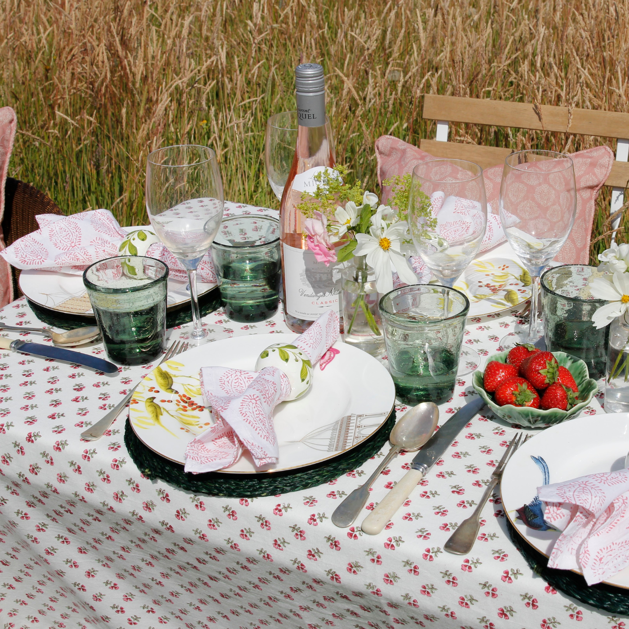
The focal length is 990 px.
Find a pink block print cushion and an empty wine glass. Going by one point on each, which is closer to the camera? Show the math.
Pink block print cushion: pixel (492, 177), depth: about 156.0 cm
Empty wine glass: pixel (449, 223), depth: about 104.2 cm
Depths: 104.2 < 156.0
Closer to the camera: empty wine glass
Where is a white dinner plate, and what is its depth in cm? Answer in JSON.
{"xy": [295, 422], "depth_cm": 100.9}
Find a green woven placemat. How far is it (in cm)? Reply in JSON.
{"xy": [254, 481], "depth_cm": 93.4}
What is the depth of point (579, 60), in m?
2.126
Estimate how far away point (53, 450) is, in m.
1.025
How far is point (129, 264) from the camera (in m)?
1.162
